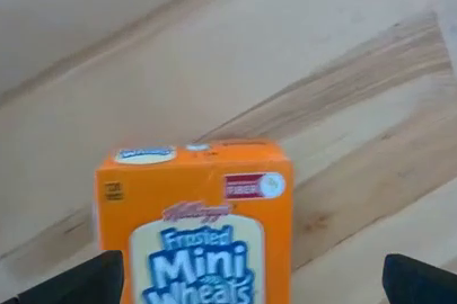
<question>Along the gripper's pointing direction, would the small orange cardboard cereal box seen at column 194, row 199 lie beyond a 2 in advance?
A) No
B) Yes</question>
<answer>A</answer>
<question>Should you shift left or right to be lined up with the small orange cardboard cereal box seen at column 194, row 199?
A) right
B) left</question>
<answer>B</answer>
